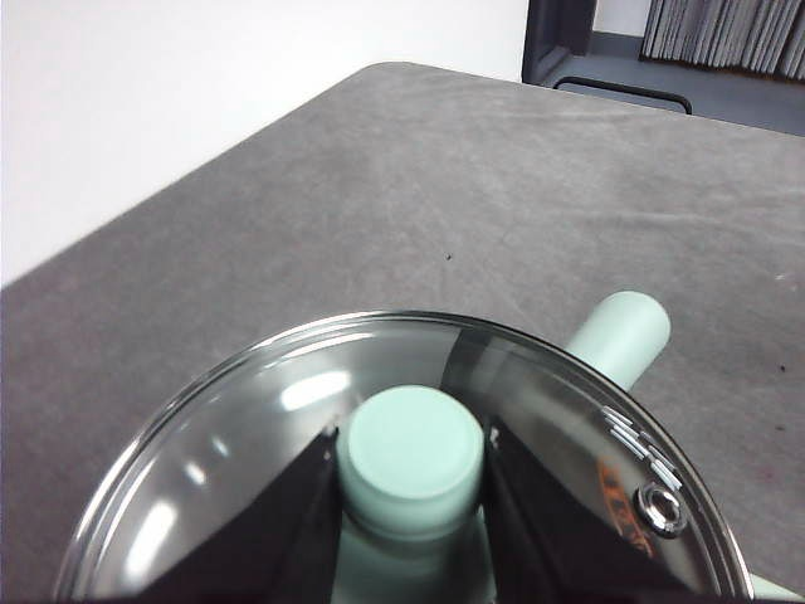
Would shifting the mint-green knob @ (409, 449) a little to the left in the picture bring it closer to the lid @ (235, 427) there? yes
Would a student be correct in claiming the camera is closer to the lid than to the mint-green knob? no
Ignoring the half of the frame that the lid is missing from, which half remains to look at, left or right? left
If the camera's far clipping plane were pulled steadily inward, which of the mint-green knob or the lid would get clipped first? the lid
